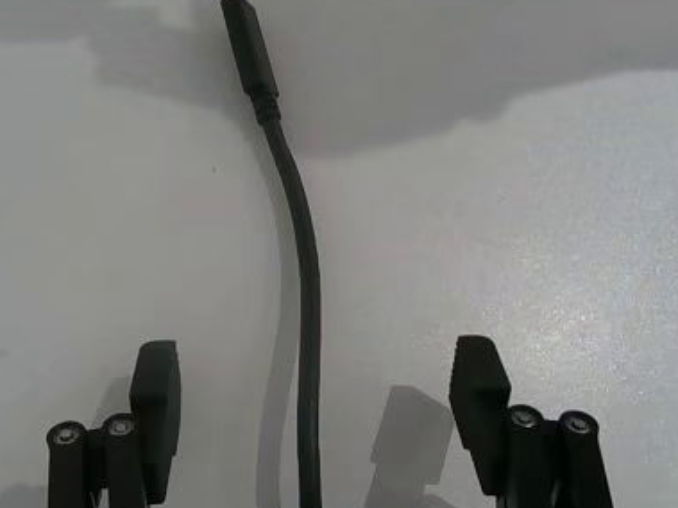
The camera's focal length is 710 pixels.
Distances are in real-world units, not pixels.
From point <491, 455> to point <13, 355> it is 13.1 cm.
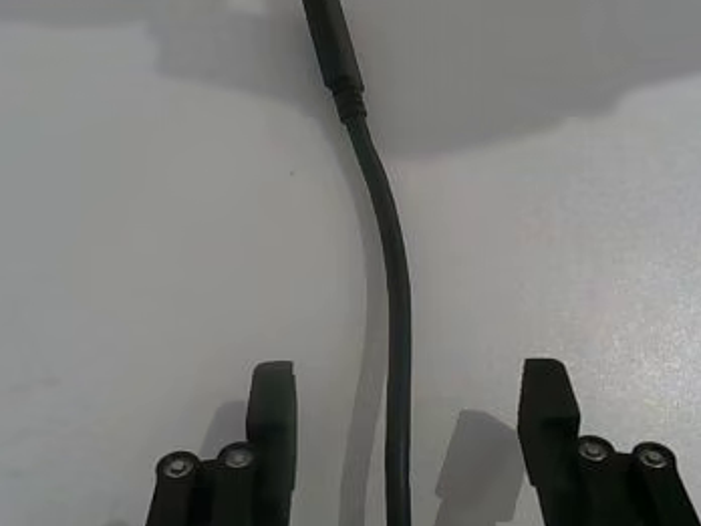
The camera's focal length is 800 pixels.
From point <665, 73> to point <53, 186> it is 16.3 cm.
